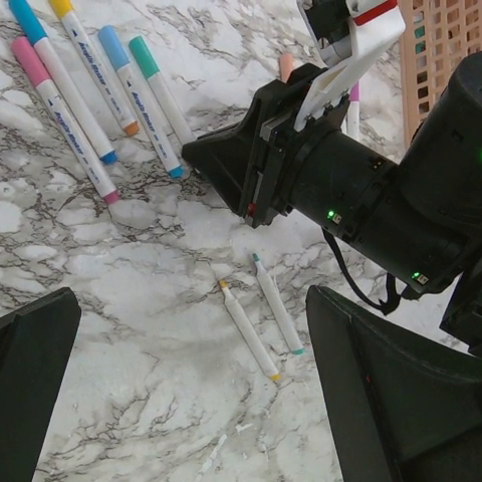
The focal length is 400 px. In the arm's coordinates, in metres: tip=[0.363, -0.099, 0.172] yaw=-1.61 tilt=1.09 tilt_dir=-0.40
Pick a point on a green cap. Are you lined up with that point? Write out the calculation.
Green cap: at (139, 47)
Spot straight below the gripper: (74, 292)
Offset right in the picture ≈ 0.039 m
Offset up in the picture ≈ 0.190 m
Picture right, in the arm's axes = (cos(yaw), sin(yaw)) = (cos(-1.61), sin(-1.61)) = (-0.039, -0.999)
Picture up, in the arm's axes = (-sin(yaw), cos(yaw)) = (0.999, -0.039)
Move = offset right · picture right + offset up · picture up = 0.039 · (-0.039, -0.999) + 0.190 · (0.999, -0.039) = (0.188, -0.046) m
Goal = tip + move = (0.363, -0.099) + (0.188, -0.046) = (0.551, -0.145) m
Distance to move = √(0.188² + (-0.046)²) = 0.194 m
Lined up (within 0.02 m)? 0.194 ≥ 0.02, so no
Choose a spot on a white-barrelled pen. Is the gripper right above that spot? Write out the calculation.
White-barrelled pen: at (232, 305)
Spot straight below the gripper: (74, 292)
Offset right in the picture ≈ 0.135 m
Offset up in the picture ≈ -0.013 m
Picture right, in the arm's axes = (cos(yaw), sin(yaw)) = (cos(-1.61), sin(-1.61)) = (-0.039, -0.999)
Picture up, in the arm's axes = (-sin(yaw), cos(yaw)) = (0.999, -0.039)
Move = offset right · picture right + offset up · picture up = 0.135 · (-0.039, -0.999) + (-0.013) · (0.999, -0.039) = (-0.018, -0.134) m
Goal = tip + move = (0.363, -0.099) + (-0.018, -0.134) = (0.345, -0.233) m
Distance to move = √((-0.018)² + (-0.134)²) = 0.135 m
Lined up (within 0.02 m)? 0.135 ≥ 0.02, so no
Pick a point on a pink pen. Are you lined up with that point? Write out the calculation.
Pink pen: at (22, 49)
Spot straight below the gripper: (74, 292)
Offset right in the picture ≈ -0.043 m
Offset up in the picture ≈ 0.161 m
Picture right, in the arm's axes = (cos(yaw), sin(yaw)) = (cos(-1.61), sin(-1.61)) = (-0.039, -0.999)
Picture up, in the arm's axes = (-sin(yaw), cos(yaw)) = (0.999, -0.039)
Move = offset right · picture right + offset up · picture up = -0.043 · (-0.039, -0.999) + 0.161 · (0.999, -0.039) = (0.163, 0.037) m
Goal = tip + move = (0.363, -0.099) + (0.163, 0.037) = (0.526, -0.062) m
Distance to move = √(0.163² + 0.037²) = 0.167 m
Lined up (within 0.02 m)? 0.167 ≥ 0.02, so no
